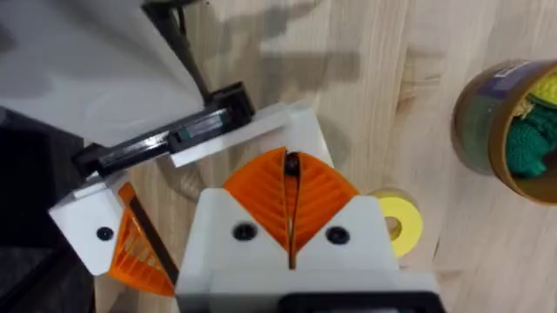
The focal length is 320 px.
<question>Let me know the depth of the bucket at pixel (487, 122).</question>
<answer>Estimated at 30.8 cm.</answer>
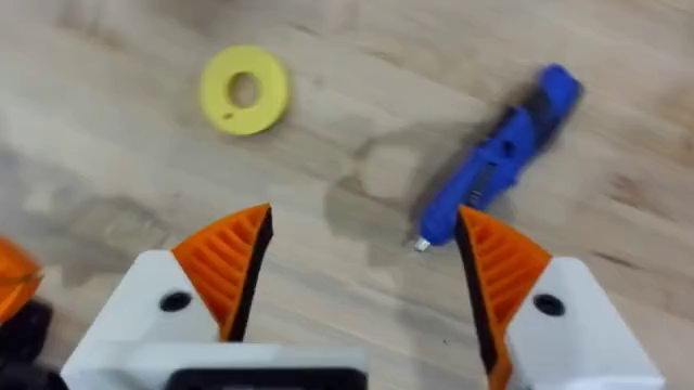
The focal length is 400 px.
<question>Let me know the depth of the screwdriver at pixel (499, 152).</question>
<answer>Estimated at 37.0 cm.</answer>
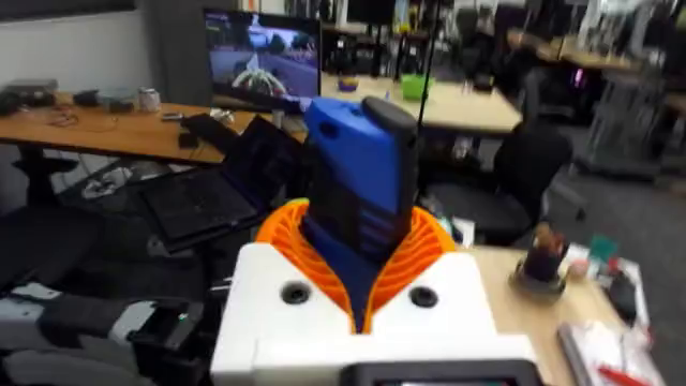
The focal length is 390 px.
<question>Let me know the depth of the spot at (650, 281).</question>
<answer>Estimated at 240.9 cm.</answer>
